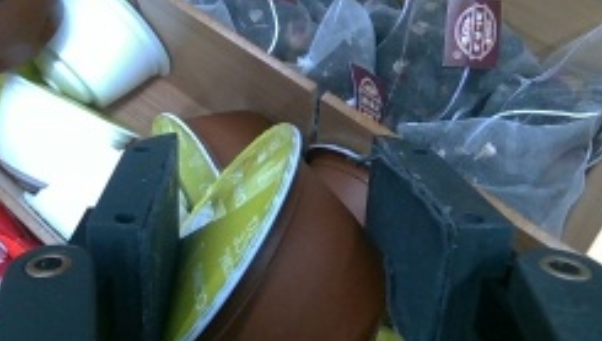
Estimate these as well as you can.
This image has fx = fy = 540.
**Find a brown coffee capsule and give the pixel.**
column 288, row 283

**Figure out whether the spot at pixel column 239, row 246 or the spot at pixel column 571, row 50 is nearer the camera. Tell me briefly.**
The nearer one is the spot at pixel column 239, row 246.

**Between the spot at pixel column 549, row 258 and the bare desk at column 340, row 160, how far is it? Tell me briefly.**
The camera can't see the bare desk from here.

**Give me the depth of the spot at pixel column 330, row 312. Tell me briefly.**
Approximately 0.086 m.

